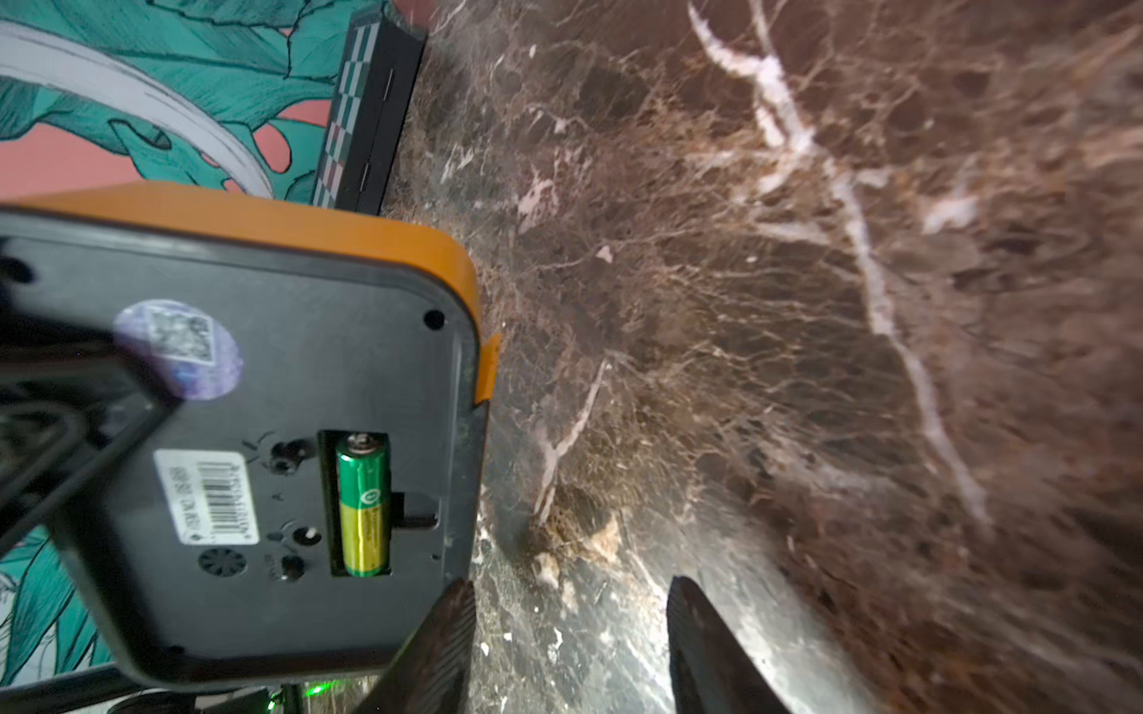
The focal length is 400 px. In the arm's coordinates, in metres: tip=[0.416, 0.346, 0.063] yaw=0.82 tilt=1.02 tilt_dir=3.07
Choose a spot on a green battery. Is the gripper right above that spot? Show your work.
Green battery: at (363, 450)
Spot straight below the gripper: (670, 569)
Error right in the picture ≈ -0.033 m
Error up in the picture ≈ 0.031 m
Picture right, in the arm's axes = (cos(yaw), sin(yaw)) = (cos(0.82), sin(0.82)) = (0.682, 0.731)
Picture up, in the arm's axes = (-sin(yaw), cos(yaw)) = (-0.731, 0.682)
Move = error right · picture right + error up · picture up = -0.033 · (0.682, 0.731) + 0.031 · (-0.731, 0.682) = (-0.045, -0.003) m
Goal = tip + move = (0.416, 0.346) + (-0.045, -0.003) = (0.371, 0.343) m
Distance to move = √((-0.045)² + (-0.003)²) = 0.045 m
Lined up (within 0.02 m)? 0.045 ≥ 0.02, so no
